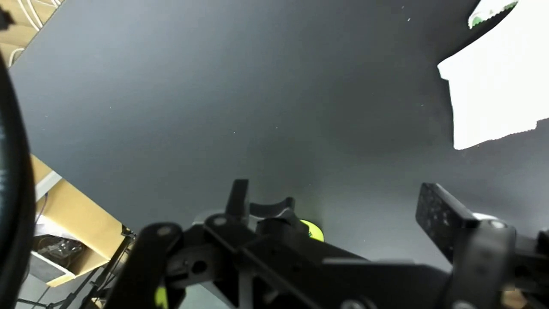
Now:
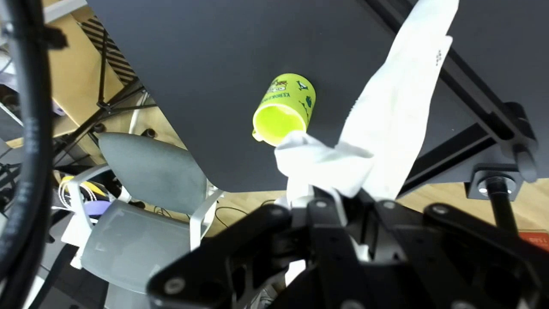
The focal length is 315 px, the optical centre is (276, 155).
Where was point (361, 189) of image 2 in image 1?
moved
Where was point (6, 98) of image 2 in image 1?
[40, 244]
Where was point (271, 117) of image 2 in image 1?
hidden
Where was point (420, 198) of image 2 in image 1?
hidden
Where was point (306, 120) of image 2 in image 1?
hidden
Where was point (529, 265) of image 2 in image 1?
on the gripper
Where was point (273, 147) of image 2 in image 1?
hidden
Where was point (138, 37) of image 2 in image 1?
[136, 212]
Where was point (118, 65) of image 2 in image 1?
hidden
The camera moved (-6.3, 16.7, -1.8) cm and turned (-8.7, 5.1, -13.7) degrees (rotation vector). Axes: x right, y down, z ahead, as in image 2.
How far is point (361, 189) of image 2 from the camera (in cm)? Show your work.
Same point in image 1: it moved, so can't triangulate
Depth by eye ≈ 14.7 cm
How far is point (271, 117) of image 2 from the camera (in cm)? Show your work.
Same point in image 1: hidden, so can't triangulate
Depth by eye ≈ 52.9 cm
